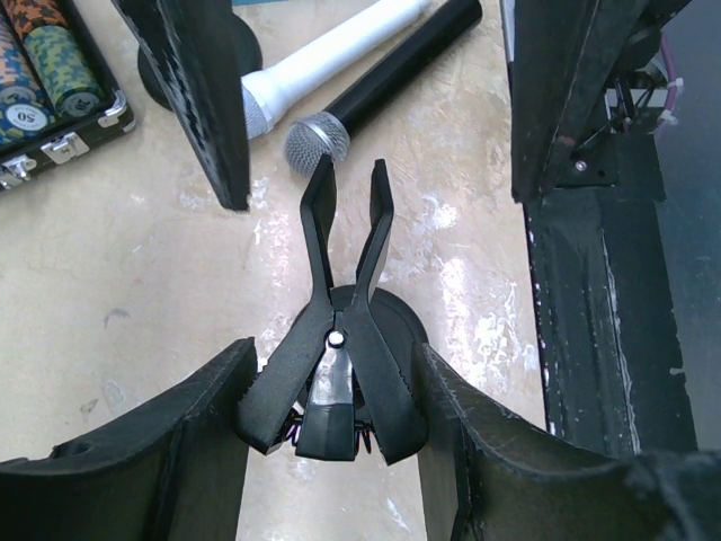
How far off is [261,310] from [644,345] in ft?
1.005

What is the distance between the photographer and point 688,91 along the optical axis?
1.478 feet

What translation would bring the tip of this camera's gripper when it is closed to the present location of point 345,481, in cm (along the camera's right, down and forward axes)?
(-0.3, 12.9, 20.4)

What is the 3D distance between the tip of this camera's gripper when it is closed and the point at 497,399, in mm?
264

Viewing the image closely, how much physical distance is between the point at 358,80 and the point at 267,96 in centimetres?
8.1

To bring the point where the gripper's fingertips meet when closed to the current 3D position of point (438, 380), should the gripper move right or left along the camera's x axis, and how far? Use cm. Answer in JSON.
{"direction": "right", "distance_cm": 2.6}

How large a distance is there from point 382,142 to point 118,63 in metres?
0.251

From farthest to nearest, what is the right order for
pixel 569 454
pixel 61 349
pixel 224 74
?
pixel 61 349 → pixel 224 74 → pixel 569 454

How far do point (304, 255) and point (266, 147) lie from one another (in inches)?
4.13

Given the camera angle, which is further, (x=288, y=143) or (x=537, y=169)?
(x=288, y=143)

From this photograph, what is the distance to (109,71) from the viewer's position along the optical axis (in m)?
0.403

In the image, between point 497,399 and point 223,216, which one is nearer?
point 497,399

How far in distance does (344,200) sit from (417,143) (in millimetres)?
85

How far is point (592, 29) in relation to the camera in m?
0.088

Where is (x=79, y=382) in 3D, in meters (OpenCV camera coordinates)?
(-0.212, 0.084, 0.361)

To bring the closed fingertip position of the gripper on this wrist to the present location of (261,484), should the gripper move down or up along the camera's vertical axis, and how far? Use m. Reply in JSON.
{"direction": "down", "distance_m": 0.129}

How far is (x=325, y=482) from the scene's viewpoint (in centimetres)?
35.1

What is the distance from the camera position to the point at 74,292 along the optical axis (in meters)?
0.379

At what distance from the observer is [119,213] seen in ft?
1.309

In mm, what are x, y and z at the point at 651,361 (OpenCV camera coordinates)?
(230, 72, 380)

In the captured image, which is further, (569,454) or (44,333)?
(44,333)

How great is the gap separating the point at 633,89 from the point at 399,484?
39.3 centimetres

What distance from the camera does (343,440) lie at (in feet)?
0.380

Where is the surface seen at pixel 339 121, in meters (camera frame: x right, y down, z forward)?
(-0.017, -0.118, 0.385)

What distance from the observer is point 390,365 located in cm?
11.8

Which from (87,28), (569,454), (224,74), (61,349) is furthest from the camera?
(87,28)

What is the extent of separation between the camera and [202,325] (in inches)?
14.87
